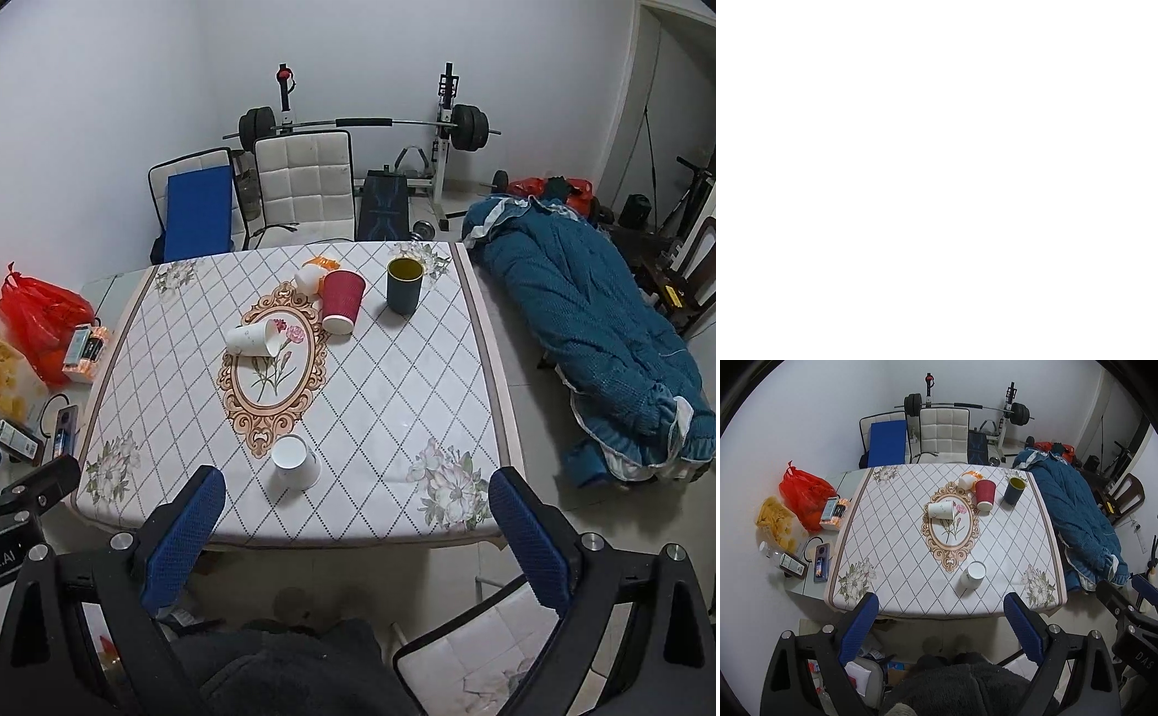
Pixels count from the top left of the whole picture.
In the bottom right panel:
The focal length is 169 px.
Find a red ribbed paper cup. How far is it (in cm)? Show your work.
Location: (985, 494)
Edges: (974, 495), (994, 497)
Span in the image = √((994 − 974)² + (497 − 495)²) = 20 px
Actual span ≈ 7.9 cm
Distance = focal length × actual span ÷ span in the image = 169 × 7.9 ÷ 20 = 66.8 cm
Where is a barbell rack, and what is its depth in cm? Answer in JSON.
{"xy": [968, 405], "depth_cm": 152.7}
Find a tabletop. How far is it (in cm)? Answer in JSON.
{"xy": [898, 579], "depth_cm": 54.1}
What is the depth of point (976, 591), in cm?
52.6
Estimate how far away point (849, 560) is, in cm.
56.9
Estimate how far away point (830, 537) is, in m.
0.62
